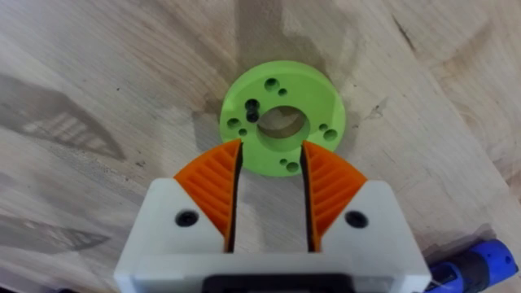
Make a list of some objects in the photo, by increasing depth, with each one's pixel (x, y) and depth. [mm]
black screw: [356, 219], 97 mm
black screw: [189, 217], 97 mm
green plastic ring: [299, 85], 192 mm
black screw: [252, 115], 197 mm
black screw: [252, 104], 199 mm
blue screwdriver: [487, 264], 301 mm

